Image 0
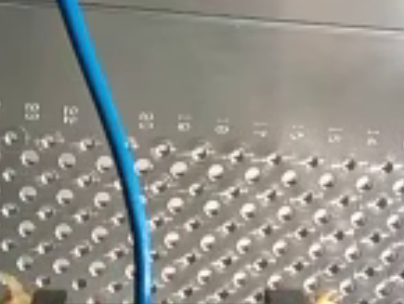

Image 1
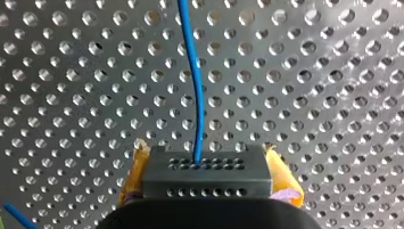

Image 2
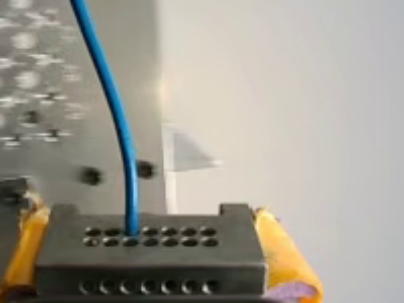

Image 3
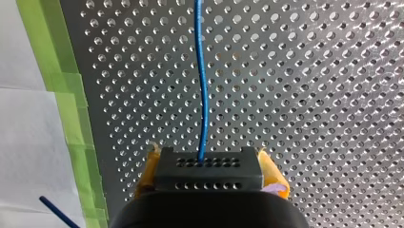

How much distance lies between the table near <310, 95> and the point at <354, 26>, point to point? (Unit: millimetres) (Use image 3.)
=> 86 mm
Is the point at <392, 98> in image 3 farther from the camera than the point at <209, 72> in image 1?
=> Yes
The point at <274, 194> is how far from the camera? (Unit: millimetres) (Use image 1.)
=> 121 mm
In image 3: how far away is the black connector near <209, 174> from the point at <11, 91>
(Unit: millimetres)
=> 374 mm
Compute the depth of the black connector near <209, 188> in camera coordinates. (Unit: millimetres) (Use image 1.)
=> 114 mm
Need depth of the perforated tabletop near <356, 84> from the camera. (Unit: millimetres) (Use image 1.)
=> 233 mm
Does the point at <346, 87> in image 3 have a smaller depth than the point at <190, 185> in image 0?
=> Yes
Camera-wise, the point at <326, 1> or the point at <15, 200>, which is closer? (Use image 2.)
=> The point at <15, 200>
